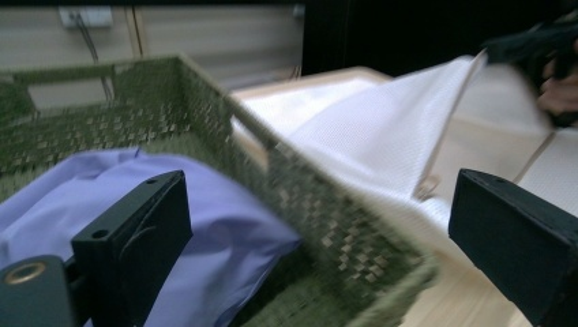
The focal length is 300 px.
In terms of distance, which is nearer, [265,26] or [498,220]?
[498,220]

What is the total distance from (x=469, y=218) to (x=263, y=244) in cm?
16.5

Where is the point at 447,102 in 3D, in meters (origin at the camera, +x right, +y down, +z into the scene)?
(0.162, -0.062, 0.300)

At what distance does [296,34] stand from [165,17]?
2.453 ft

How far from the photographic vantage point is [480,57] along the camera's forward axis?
29.6 cm

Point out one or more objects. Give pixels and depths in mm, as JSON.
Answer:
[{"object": "purple cloth", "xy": [225, 225], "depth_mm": 204}, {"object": "basket wall", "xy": [341, 232], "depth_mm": 203}]

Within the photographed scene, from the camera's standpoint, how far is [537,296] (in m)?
0.063

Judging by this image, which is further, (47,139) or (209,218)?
(47,139)

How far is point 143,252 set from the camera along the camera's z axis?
0.226ft

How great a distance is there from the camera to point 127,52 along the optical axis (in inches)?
49.78

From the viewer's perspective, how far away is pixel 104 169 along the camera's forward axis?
0.243 m

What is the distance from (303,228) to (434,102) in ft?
0.640

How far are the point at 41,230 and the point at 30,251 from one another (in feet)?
0.040

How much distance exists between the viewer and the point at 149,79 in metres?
0.374

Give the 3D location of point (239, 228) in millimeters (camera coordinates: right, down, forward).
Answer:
(-36, 46, 212)

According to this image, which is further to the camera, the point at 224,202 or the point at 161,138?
the point at 161,138

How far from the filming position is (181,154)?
1.293ft

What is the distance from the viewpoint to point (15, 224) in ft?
0.609
